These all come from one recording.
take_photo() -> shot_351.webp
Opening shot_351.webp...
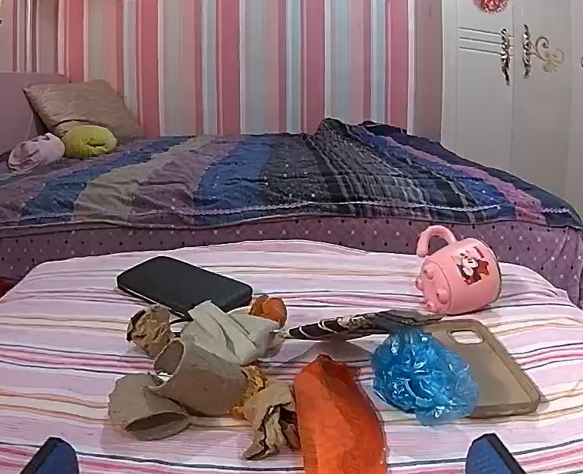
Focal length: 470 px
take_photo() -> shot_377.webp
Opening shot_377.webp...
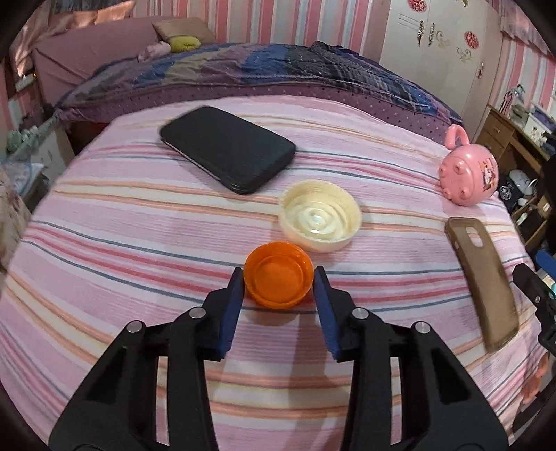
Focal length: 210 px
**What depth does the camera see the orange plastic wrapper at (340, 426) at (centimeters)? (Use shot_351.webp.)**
28.4 cm

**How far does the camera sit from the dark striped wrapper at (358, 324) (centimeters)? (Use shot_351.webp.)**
33.8 cm

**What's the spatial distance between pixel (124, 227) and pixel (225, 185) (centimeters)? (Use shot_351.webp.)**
26.6 cm

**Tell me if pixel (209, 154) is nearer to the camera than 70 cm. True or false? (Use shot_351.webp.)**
false

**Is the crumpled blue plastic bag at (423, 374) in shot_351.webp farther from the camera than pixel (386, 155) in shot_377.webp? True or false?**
true

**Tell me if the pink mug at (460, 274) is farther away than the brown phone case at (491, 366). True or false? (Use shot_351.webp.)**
true

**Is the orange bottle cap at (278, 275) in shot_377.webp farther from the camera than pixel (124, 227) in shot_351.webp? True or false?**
false

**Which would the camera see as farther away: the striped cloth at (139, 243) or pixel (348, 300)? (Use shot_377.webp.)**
the striped cloth at (139, 243)

